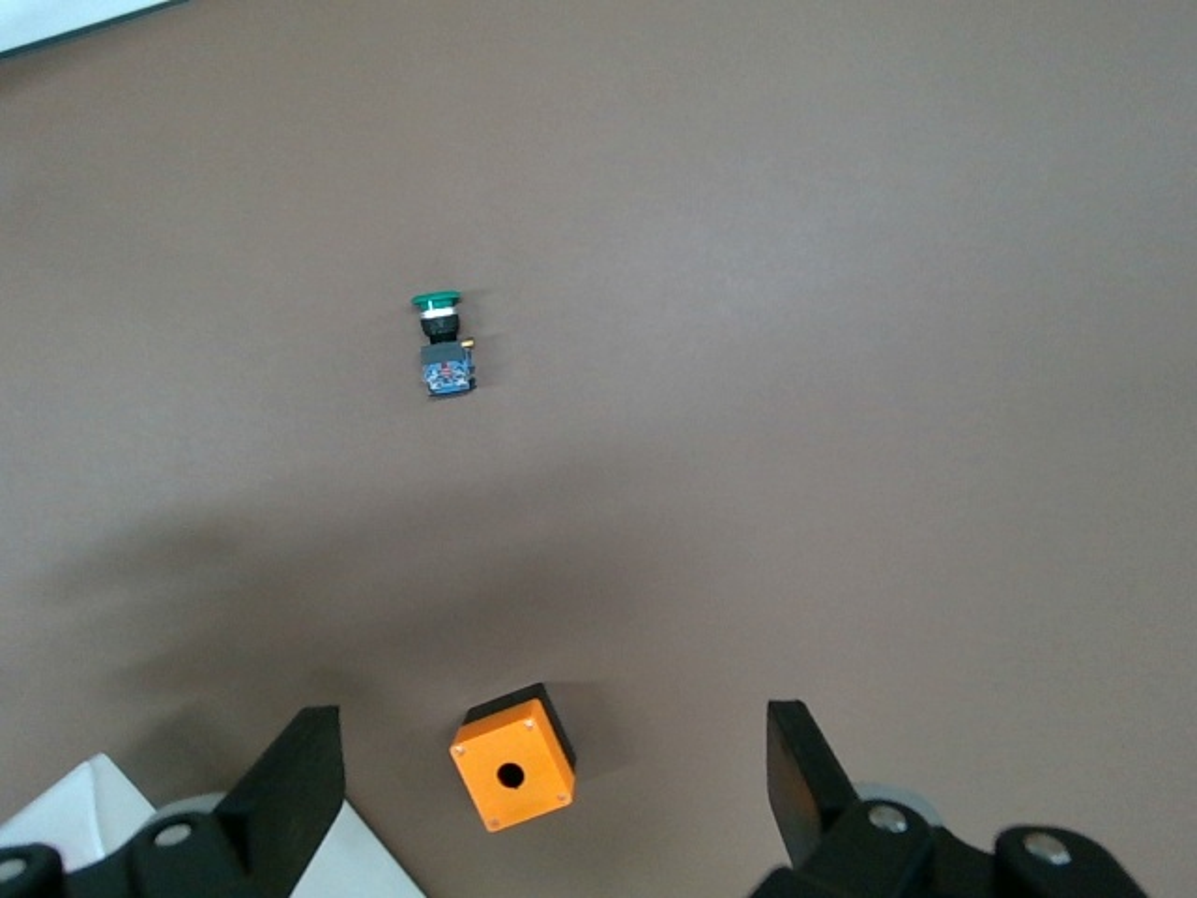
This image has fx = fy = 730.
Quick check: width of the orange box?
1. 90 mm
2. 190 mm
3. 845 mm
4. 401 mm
1. 90 mm
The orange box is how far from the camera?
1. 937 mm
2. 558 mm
2. 558 mm
